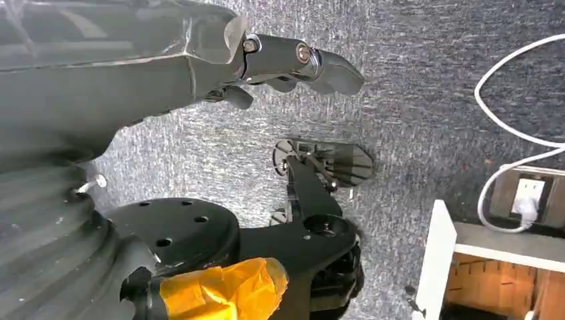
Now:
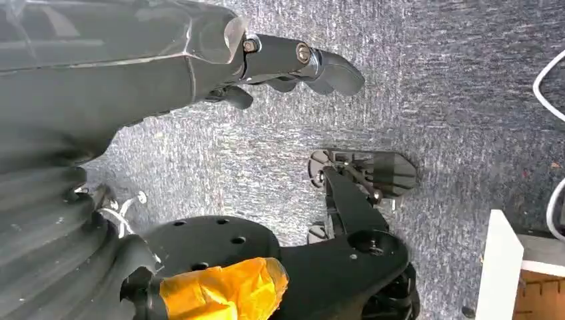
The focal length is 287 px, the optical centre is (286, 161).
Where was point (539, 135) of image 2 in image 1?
[477, 135]
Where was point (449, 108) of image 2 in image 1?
[404, 106]
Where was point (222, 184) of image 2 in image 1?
[187, 169]
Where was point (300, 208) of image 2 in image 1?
[263, 195]
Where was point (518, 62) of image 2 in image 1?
[463, 68]
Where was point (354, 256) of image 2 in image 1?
[308, 237]
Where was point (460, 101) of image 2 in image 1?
[413, 100]
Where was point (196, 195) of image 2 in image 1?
[160, 180]
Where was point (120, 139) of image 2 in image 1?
hidden
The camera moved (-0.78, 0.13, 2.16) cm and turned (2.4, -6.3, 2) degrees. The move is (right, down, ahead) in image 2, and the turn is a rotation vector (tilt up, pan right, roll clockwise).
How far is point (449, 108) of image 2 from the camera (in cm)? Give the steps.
In image 1: (404, 106)
Lens distortion: small
With the camera's turn undone = (404, 106) rotated by (-2.4, 6.3, -2) degrees = (440, 111)
Parallax in x = 440 - 449 = -9 px, too small to triangulate
Depth: about 53.2 cm
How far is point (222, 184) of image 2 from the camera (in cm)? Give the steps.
In image 1: (187, 169)
Lens distortion: small
With the camera's turn undone = (187, 169) rotated by (-2.4, 6.3, -2) degrees = (222, 183)
Parallax in y = 183 - 184 = -1 px, too small to triangulate
Depth: about 85.1 cm
